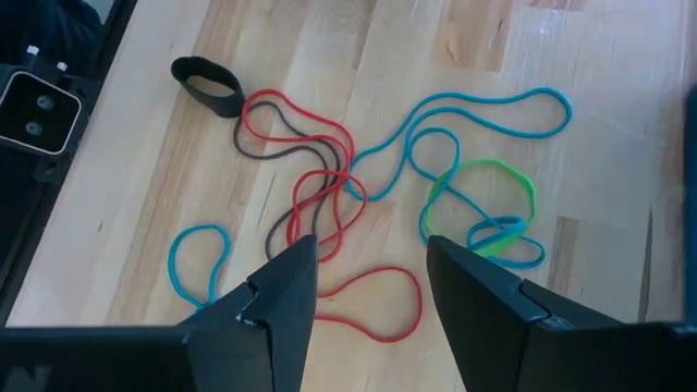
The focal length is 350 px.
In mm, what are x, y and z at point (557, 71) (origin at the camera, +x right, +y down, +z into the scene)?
(125, -73, 209)

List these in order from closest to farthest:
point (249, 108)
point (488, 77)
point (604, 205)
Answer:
1. point (604, 205)
2. point (488, 77)
3. point (249, 108)

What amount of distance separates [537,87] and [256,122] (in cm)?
17.5

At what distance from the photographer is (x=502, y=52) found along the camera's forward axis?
217mm

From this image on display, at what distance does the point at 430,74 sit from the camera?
0.726 feet

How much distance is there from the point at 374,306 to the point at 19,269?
24.3cm

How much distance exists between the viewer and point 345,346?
0.640ft

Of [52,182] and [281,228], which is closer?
[281,228]

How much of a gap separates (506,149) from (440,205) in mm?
50

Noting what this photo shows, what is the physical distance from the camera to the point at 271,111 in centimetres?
23.4

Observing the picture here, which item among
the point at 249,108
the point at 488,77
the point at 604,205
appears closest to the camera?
the point at 604,205

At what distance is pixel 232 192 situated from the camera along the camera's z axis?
22.6 centimetres

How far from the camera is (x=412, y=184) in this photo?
0.684ft

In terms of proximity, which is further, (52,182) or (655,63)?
(52,182)

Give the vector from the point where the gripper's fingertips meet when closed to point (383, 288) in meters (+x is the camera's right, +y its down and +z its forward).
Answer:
(0.010, 0.034, 0.090)

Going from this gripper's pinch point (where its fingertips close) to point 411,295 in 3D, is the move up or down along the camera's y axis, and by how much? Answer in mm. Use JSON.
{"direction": "down", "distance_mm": 38}

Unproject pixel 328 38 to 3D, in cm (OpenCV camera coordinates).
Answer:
(-1.2, -10.5, 23.9)

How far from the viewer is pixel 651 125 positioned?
7.64 inches

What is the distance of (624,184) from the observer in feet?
0.624

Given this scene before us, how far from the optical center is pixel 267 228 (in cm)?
21.7

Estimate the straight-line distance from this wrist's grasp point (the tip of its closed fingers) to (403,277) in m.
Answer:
0.096

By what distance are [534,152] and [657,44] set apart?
0.096 meters

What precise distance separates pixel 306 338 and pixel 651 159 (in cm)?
21.1

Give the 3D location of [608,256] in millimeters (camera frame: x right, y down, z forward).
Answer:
(137, 33, 184)

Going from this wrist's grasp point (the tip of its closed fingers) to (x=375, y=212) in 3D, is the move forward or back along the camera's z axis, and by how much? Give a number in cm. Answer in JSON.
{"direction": "forward", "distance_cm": 9.9}

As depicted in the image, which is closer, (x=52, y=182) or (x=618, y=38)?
(x=618, y=38)

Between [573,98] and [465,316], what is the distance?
181mm
